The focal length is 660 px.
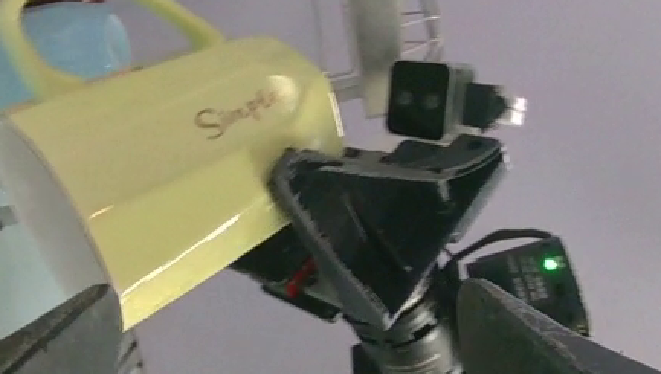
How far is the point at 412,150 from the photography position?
325 millimetres

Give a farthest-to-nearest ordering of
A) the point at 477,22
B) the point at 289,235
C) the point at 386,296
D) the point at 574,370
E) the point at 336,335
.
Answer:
the point at 336,335
the point at 477,22
the point at 289,235
the point at 386,296
the point at 574,370

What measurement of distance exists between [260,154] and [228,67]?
0.034 metres

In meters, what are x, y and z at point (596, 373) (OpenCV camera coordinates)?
(0.036, 0.026, 0.091)

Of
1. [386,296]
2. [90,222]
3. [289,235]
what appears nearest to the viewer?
[90,222]

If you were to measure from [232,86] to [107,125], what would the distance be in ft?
0.151

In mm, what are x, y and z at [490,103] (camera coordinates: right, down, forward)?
(82, -43, 345)

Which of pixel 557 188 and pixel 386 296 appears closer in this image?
pixel 386 296

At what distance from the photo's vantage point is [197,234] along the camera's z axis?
198 millimetres

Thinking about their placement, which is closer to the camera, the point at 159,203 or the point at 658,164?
the point at 159,203

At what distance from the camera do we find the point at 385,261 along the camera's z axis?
0.839 feet

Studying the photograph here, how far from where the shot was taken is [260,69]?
0.230 meters

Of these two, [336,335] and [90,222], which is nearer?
[90,222]

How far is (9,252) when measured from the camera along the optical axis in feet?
1.913

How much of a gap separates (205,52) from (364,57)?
24.7 cm

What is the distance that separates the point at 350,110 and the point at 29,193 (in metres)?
0.597

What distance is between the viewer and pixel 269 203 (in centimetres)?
22.1

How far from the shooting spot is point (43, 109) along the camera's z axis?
192 millimetres

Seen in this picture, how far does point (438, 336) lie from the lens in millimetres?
340

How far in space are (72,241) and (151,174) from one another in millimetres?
31

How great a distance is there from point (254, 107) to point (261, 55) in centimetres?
2.7

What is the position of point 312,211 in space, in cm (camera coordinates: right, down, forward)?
(-0.7, 0.9, 22.9)

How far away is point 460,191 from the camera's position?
274 millimetres
